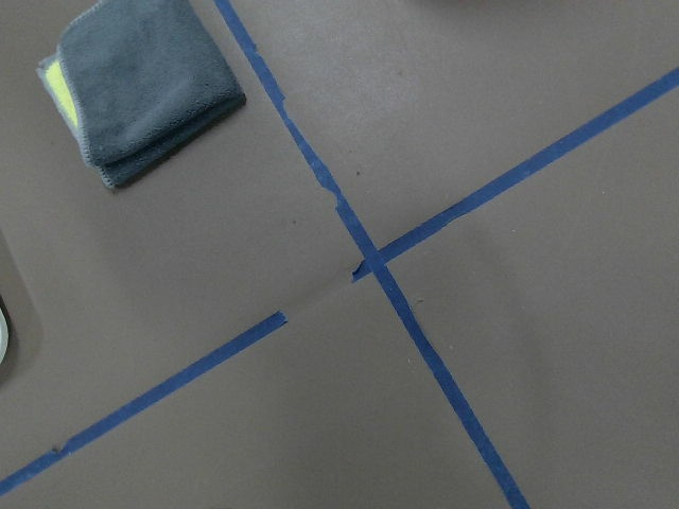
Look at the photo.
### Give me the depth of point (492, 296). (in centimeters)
Approx. 31.1 centimeters.

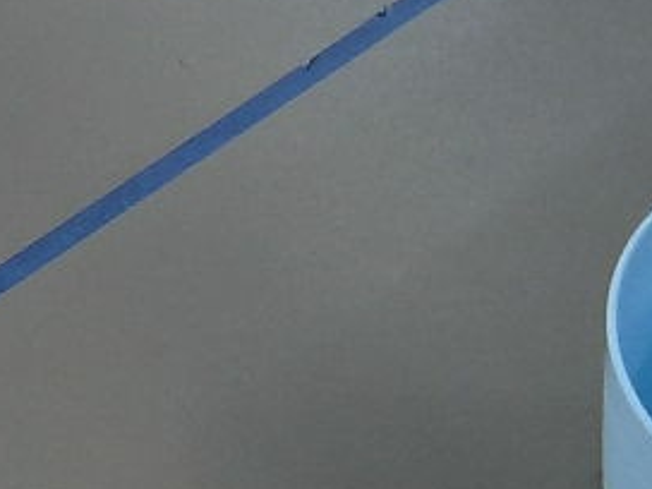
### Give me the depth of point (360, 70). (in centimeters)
Approx. 36.4 centimeters.

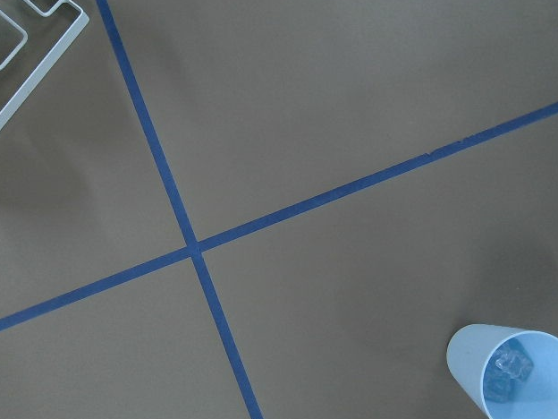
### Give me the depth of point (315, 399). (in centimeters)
Approx. 36.6 centimeters.

